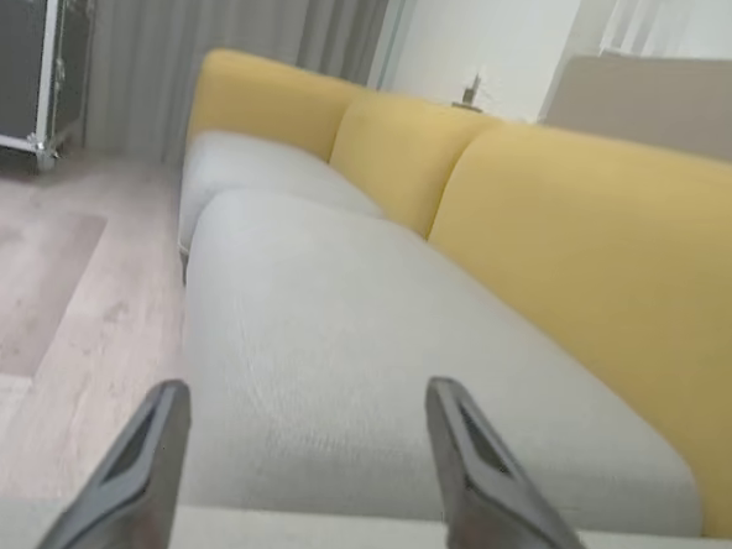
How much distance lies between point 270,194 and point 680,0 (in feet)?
4.213

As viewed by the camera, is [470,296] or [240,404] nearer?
[240,404]

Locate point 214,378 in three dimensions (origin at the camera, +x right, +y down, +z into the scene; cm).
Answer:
(-16.9, 11.7, 65.8)

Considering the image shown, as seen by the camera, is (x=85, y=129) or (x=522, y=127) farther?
(x=85, y=129)

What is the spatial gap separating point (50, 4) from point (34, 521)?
7.354ft

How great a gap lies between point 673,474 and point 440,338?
31.7 centimetres

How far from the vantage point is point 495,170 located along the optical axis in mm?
1445

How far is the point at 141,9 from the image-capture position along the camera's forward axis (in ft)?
10.202

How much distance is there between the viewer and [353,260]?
1.066 metres

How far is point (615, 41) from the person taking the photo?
1.772m

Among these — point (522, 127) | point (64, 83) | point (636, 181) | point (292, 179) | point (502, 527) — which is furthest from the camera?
point (64, 83)

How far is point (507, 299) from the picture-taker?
1257 mm

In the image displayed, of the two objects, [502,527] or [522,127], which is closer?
[502,527]

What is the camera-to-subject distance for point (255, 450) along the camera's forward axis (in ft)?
1.816

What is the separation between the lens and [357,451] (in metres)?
0.572

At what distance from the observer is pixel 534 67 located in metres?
1.948

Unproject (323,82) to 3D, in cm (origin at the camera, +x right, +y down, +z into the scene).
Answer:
(-18.9, -81.5, 269.8)

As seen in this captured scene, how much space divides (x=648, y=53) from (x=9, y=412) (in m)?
1.839

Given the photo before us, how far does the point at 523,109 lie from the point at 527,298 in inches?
37.63

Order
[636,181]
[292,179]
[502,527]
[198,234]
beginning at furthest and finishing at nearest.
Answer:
[292,179]
[198,234]
[636,181]
[502,527]

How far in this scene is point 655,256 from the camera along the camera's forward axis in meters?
0.939

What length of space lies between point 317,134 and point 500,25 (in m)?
0.846

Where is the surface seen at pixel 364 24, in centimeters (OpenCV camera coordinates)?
(-2.0, -134.0, 345.3)
